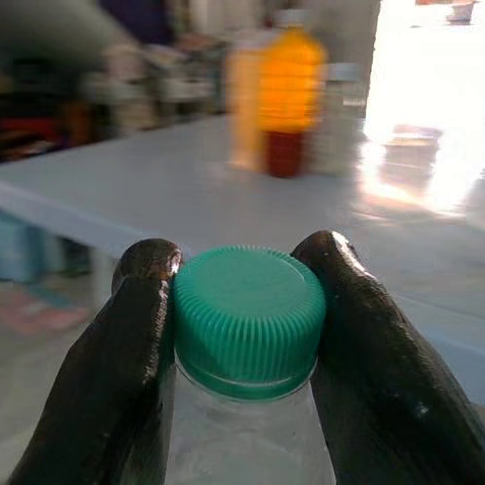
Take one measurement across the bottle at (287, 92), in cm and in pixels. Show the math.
Physical size ≈ 7.9 cm
Endpoints: (259, 89), (320, 97)
Size in the image = √((320 − 259)² + (97 − 89)²) = 62 px
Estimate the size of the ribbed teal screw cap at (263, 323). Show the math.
Physical size ≈ 2.6 cm
Endpoints: (176, 323), (322, 323)
Size in the image = 322 − 176 = 146 px
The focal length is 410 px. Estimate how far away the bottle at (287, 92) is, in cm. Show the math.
Distance = focal length × physical size ÷ size in the image = 410 × 7.9 ÷ 62 = 52.2 cm
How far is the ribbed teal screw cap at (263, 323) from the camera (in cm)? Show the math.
Distance = focal length × physical size ÷ size in the image = 410 × 2.6 ÷ 146 = 7.3 cm
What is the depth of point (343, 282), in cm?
7.6
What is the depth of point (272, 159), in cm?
56.9
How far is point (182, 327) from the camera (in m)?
0.074
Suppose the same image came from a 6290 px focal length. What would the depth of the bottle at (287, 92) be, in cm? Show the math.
Distance = focal length × physical size ÷ size in the image = 6290 × 7.9 ÷ 62 = 801.5 cm
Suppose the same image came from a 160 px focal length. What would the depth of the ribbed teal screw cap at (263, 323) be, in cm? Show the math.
Distance = focal length × physical size ÷ size in the image = 160 × 2.6 ÷ 146 = 2.8 cm
